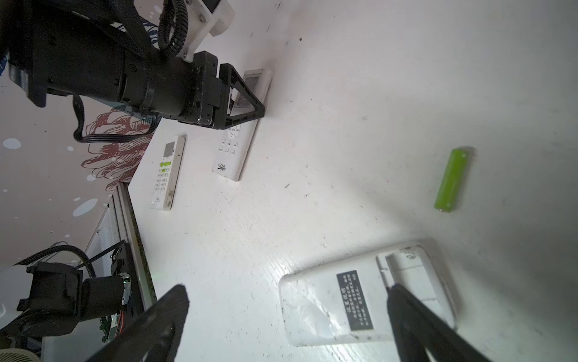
claw tip to the green-button remote near 166,172 distance:
37.9 centimeters
Euclidean distance to the face-down remote near 328,307 from fingertips:
9.2 centimeters
